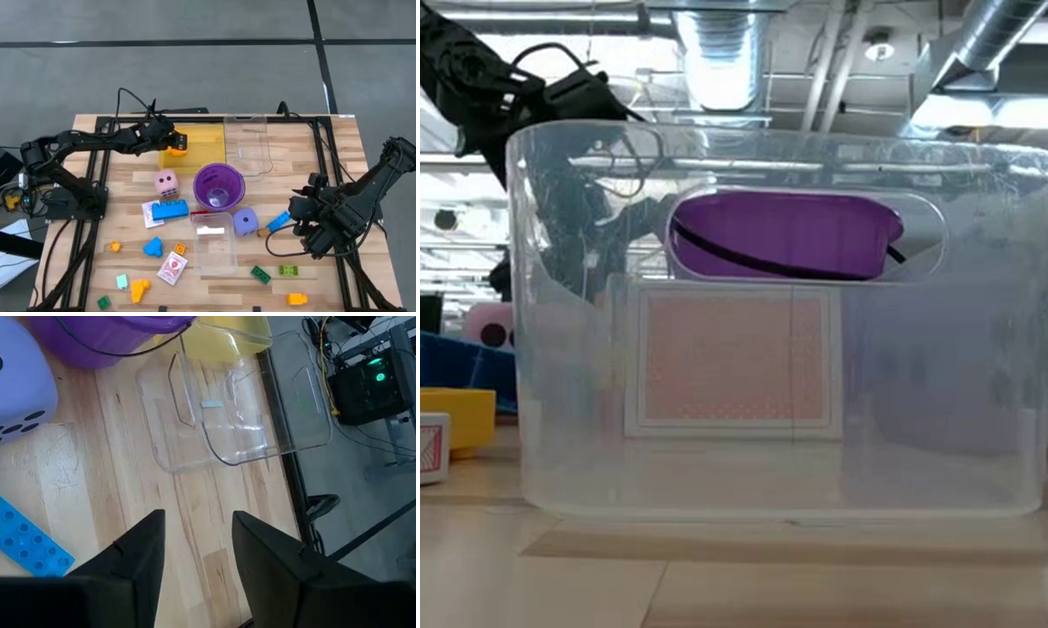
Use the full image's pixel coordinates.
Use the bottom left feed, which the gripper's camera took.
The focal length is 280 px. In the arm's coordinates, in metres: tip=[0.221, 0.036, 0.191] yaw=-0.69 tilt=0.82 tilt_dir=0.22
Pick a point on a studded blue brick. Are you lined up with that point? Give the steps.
Studded blue brick: pixel (17, 532)
Spot straight below the gripper: (66, 535)
Error right in the image ≈ -0.045 m
Error up in the image ≈ 0.001 m
Image right, in the arm's axes = (cos(yaw), sin(yaw)) = (cos(-0.69), sin(-0.69)) = (0.771, -0.637)
Image up, in the arm's axes = (-sin(yaw), cos(yaw)) = (0.637, 0.771)
Move = error right × image right + error up × image up = -0.045 × (0.771, -0.637) + 0.001 × (0.637, 0.771) = (-0.034, 0.029) m
Goal = tip + move = (0.221, 0.036) + (-0.034, 0.029) = (0.187, 0.065) m
Distance to move = √((-0.034)² + 0.029²) = 0.045 m
Lined up (within 0.02 m)? 0.045 ≥ 0.02, so no
